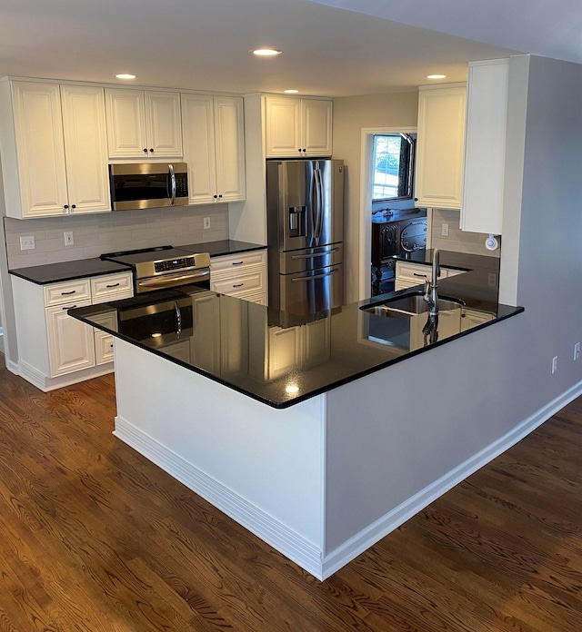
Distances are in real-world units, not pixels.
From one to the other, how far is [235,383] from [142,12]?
4.77ft

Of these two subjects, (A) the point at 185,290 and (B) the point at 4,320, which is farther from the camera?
(B) the point at 4,320

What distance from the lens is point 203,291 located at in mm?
4125

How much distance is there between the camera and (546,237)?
3.87 m

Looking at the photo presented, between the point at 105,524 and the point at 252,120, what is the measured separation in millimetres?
3900

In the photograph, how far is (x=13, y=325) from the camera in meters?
5.17

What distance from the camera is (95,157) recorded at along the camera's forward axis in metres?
4.98

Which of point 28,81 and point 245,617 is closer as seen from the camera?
point 245,617

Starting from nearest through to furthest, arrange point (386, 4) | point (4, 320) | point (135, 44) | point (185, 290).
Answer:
point (386, 4) → point (135, 44) → point (185, 290) → point (4, 320)

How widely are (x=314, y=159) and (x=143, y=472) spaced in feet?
12.5

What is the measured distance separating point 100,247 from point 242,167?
5.01 ft

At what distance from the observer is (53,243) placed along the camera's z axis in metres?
5.12

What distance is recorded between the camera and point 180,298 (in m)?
3.91

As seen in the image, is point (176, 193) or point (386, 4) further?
point (176, 193)

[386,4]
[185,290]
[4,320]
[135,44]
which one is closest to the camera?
[386,4]

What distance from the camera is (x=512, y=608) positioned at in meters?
2.55

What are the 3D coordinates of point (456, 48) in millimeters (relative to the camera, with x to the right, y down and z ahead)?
(833, -1352, 3244)

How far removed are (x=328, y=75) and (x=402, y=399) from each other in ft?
8.17

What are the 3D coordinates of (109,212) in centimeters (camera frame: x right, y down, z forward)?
(-152, -87, 539)

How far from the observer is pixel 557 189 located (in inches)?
153

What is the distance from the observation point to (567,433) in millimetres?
4070

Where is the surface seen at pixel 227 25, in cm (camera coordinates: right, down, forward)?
(-26, -122, 269)

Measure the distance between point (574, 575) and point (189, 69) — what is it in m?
3.51
